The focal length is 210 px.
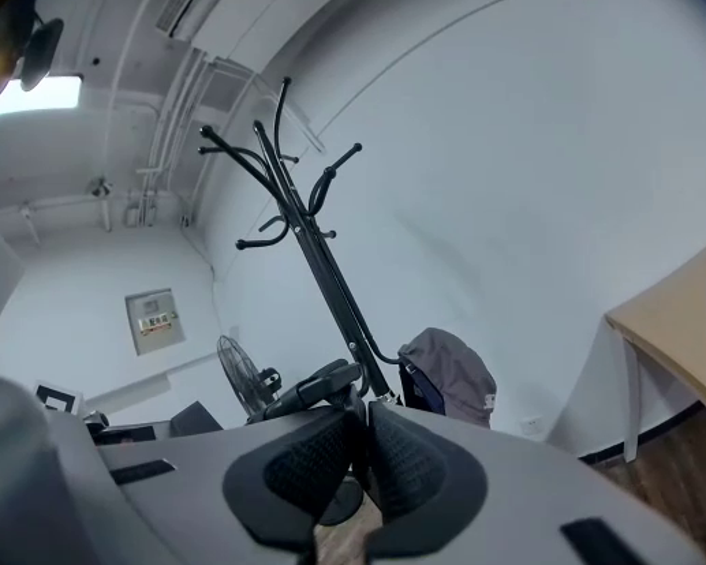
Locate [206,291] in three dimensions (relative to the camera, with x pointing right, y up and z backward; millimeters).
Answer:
(-1677, -76, -2103)

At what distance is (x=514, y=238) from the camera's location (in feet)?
2.155

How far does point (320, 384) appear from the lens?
98mm

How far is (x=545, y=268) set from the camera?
23.53 inches

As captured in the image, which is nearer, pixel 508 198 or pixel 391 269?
pixel 508 198

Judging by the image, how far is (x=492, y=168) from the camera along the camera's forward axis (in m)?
0.670

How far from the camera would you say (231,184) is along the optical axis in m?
1.764

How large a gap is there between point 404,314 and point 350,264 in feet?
1.259

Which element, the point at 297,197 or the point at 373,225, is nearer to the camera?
the point at 297,197

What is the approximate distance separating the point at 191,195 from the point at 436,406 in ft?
10.046

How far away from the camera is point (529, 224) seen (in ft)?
2.035

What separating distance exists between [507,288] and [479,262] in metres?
0.146

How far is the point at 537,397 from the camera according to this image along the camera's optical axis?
61.1 centimetres

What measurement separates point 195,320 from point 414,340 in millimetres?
2352

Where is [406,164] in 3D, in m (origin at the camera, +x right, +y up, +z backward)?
(0.237, 0.538, -0.864)

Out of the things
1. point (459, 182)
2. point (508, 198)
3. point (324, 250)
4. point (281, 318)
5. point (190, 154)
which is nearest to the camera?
point (324, 250)

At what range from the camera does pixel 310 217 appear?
1.399ft

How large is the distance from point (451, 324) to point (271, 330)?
1.368 metres

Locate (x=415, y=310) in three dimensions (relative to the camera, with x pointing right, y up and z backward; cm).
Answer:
(28.3, -12.4, -90.1)

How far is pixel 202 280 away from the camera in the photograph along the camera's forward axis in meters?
2.128

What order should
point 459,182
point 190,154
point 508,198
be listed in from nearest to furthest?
1. point 508,198
2. point 459,182
3. point 190,154

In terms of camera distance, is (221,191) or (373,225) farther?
(221,191)

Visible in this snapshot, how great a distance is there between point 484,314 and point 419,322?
27.9cm
